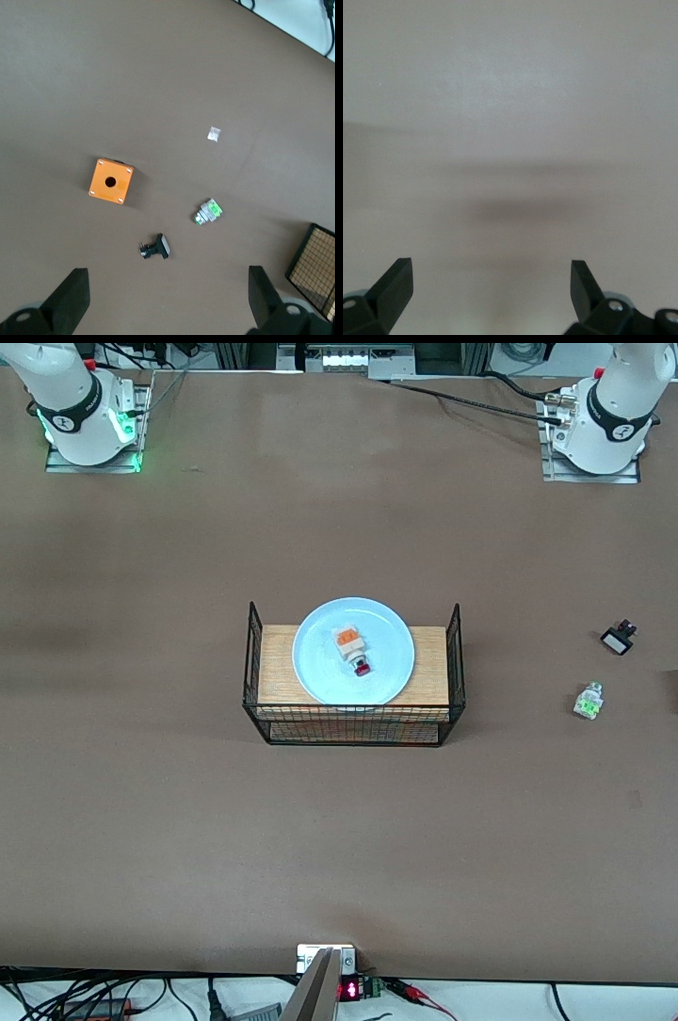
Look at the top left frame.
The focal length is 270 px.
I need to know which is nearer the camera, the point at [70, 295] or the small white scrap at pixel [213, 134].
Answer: point at [70, 295]
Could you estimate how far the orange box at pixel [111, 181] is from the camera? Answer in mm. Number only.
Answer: 561
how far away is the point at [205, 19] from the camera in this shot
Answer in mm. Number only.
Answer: 590
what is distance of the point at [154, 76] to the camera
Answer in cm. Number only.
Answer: 59.8
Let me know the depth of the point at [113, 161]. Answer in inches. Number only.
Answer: 24.2
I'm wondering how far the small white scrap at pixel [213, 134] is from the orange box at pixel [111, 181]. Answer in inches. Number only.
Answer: 9.8
